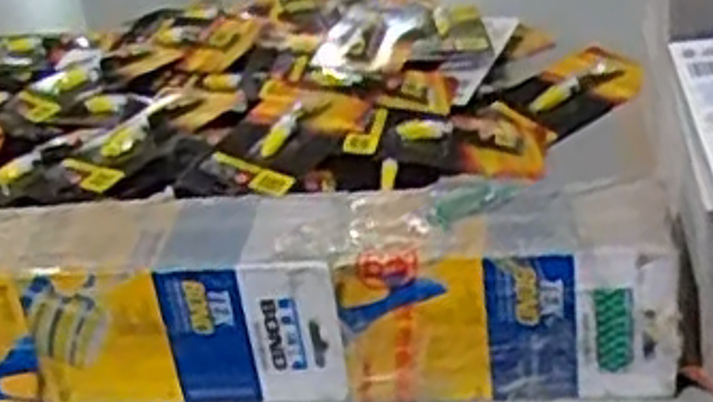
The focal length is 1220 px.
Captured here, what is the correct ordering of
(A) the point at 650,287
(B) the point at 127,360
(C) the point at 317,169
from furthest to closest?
(C) the point at 317,169, (B) the point at 127,360, (A) the point at 650,287

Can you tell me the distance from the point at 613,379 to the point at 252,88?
436mm

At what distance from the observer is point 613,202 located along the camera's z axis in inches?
25.04

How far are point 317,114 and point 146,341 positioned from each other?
303 mm

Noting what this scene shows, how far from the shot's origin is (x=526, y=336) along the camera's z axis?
0.62 m

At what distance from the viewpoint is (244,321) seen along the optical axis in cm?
63.3

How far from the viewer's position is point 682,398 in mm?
626

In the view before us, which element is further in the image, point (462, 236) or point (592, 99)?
point (592, 99)

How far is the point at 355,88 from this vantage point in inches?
37.59

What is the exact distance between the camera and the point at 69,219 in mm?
691

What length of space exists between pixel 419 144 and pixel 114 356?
311mm

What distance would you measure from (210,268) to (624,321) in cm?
21.4

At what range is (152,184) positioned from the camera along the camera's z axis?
2.775ft

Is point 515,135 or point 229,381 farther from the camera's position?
point 515,135

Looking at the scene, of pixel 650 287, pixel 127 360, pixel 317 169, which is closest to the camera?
pixel 650 287

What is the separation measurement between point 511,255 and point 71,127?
460 mm

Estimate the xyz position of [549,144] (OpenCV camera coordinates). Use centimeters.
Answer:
(14.3, -4.2, 90.7)

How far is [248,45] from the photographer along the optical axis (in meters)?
1.02

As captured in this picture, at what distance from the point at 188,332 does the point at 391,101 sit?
0.35 metres

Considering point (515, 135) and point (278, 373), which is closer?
point (278, 373)

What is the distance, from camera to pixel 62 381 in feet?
2.21

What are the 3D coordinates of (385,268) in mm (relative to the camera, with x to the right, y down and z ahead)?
(14, 34, 611)

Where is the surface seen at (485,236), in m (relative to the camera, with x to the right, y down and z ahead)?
(0.065, 0.018, 0.617)
